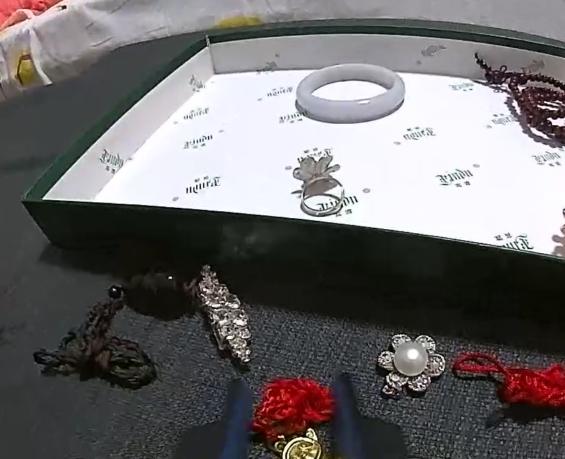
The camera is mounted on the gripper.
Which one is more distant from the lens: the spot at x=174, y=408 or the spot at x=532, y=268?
The spot at x=174, y=408, I'd say.
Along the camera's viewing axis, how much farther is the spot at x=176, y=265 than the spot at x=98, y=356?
2.9 cm behind.
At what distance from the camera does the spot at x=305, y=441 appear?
Maybe 11.0 cm.
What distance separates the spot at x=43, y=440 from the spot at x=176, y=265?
They're about 9.0 cm apart.
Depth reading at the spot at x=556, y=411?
10.3 cm, roughly.
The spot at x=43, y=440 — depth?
12.5 cm or so.
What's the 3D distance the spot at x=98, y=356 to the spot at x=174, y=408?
roughly 3.7 cm
